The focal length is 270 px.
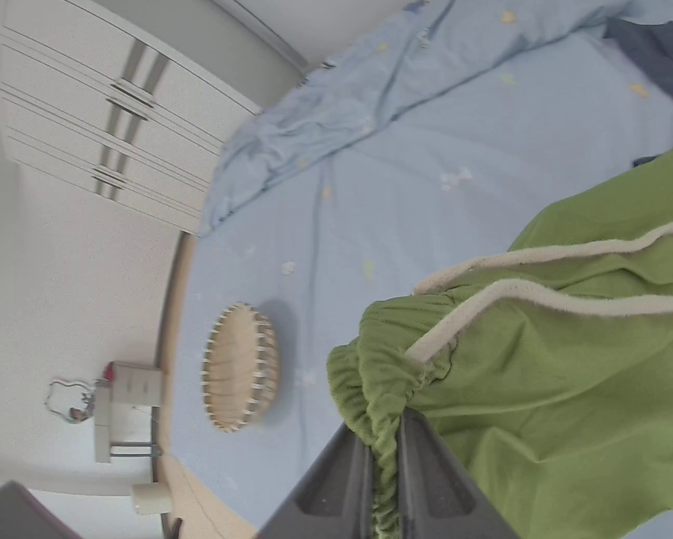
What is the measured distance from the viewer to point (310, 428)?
43.3 cm

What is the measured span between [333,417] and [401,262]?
27.6 centimetres

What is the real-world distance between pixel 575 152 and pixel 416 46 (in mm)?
409

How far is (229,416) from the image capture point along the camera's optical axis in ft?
1.80

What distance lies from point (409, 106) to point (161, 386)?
327.9 cm

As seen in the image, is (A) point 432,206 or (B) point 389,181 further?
(B) point 389,181

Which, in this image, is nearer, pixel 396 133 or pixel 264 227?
pixel 396 133

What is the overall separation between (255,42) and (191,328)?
1422 mm

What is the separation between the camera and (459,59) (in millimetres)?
401

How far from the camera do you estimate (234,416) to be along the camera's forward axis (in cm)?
54.6

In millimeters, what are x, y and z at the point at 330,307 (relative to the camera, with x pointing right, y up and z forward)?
(-12, -69, 483)

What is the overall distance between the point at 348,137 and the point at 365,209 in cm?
22.1

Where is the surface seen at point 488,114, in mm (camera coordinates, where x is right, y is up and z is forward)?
(244, 261, 364)

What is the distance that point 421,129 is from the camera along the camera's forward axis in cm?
45.8

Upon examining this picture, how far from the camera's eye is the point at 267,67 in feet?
3.91

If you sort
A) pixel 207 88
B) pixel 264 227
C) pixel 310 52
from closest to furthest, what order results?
pixel 264 227
pixel 207 88
pixel 310 52

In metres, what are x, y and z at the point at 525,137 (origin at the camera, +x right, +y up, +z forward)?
(0.271, 0.198, 0.309)

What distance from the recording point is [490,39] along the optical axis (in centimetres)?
35.3

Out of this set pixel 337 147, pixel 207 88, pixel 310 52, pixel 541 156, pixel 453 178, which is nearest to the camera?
pixel 541 156

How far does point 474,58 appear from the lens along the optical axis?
0.39m

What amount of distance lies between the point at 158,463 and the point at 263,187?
3645 mm

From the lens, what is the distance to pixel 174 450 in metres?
0.86
